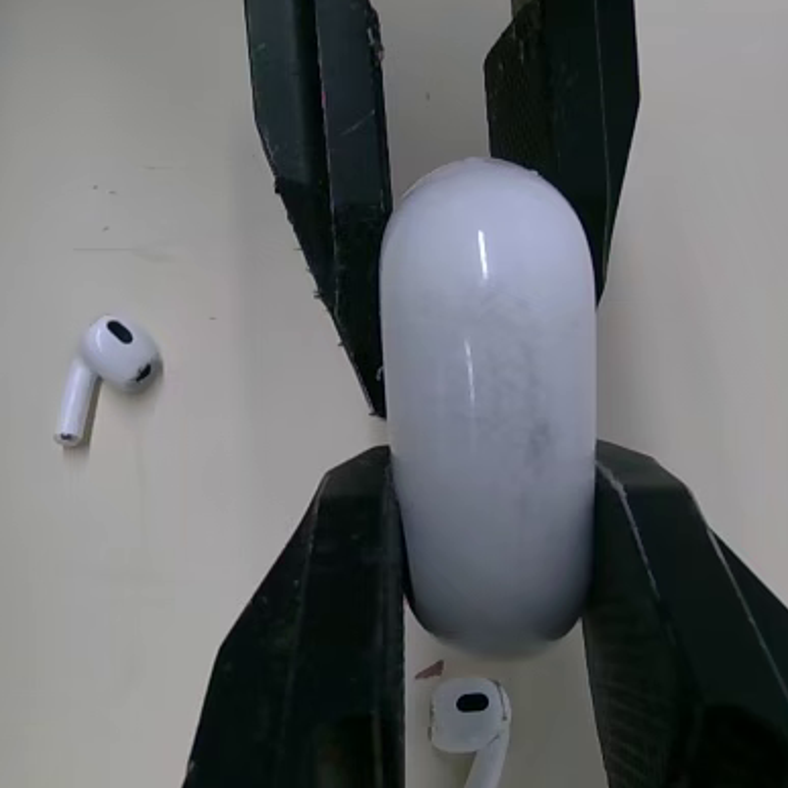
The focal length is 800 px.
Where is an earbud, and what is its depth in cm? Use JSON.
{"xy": [119, 353], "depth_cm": 17.4}
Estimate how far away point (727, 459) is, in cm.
19.0
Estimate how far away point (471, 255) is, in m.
0.07
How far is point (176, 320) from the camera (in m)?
0.19
